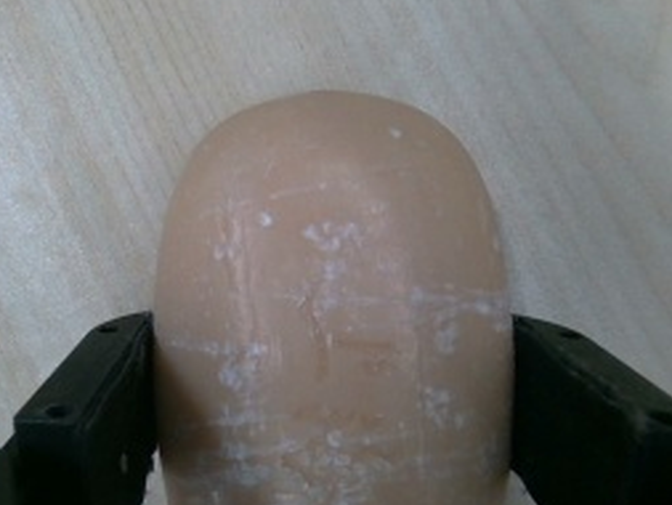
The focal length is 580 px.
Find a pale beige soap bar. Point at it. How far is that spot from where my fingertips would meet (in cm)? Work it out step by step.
Where the fingertips would meet: at (318, 341), depth: about 11.2 cm
Pale beige soap bar: at (333, 320), depth: about 7.1 cm
Forward = object depth - fingertip depth = 7.1 - 11.2 = -4.1 cm
Right of the fingertips: about -0.1 cm
Down from the fingertips: about -0.5 cm
Straight-line distance = sqrt(forward^2 + right^2 + down^2) = sqrt((-4.1)^2 + (-0.1)^2 + (-0.5)^2) = 4.1 cm
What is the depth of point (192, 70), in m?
0.109
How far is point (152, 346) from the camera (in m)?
0.085
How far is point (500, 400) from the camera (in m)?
0.079
